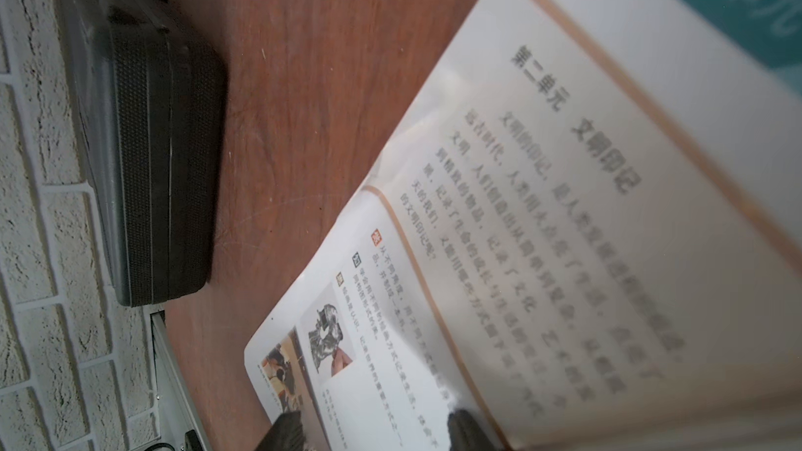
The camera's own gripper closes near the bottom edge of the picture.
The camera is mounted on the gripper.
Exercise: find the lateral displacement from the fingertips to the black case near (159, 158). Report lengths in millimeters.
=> 136 to the left
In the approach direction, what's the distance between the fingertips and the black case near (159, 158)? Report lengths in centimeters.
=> 14
